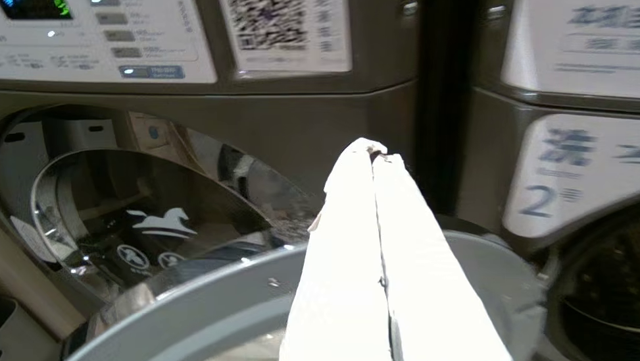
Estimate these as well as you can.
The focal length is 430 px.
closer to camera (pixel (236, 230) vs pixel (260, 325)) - pixel (260, 325)
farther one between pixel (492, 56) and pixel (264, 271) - pixel (492, 56)
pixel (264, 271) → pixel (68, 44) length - 28.8 cm
